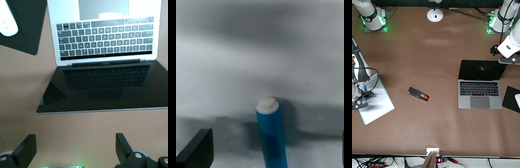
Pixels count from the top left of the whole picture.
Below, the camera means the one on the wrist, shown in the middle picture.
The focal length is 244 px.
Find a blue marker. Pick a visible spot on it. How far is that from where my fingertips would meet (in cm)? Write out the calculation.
Where the fingertips would meet: pixel (279, 138), depth ≈ 16.4 cm
Blue marker: pixel (272, 150), depth ≈ 16.3 cm
Forward = object depth - fingertip depth = 16.3 - 16.4 = -0.1 cm
Right of the fingertips ≈ -0.5 cm
Down from the fingertips ≈ 0.8 cm
Straight-line distance = sqrt(forward^2 + right^2 + down^2) = sqrt((-0.1)^2 + (-0.5)^2 + 0.8^2) = 0.9 cm
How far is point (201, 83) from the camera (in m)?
0.162
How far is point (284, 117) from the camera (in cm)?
17.2
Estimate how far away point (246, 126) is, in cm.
17.2
